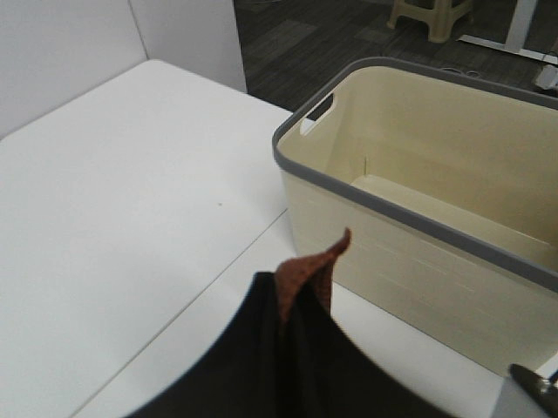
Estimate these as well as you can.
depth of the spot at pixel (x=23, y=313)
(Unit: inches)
Around 23.4 inches.
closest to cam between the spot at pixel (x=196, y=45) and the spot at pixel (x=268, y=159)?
The spot at pixel (x=268, y=159).
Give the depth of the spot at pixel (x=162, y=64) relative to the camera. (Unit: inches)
Around 42.3 inches.
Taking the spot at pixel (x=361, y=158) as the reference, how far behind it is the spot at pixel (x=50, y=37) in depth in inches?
Around 7.0 inches.
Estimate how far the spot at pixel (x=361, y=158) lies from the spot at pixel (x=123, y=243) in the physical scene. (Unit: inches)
Around 15.9 inches.
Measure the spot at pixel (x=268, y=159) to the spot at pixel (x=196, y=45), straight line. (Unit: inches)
Around 25.1 inches.
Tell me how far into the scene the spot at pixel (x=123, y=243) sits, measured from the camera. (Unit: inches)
Around 26.5 inches.
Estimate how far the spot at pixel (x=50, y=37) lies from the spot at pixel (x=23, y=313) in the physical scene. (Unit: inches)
Around 22.6 inches.
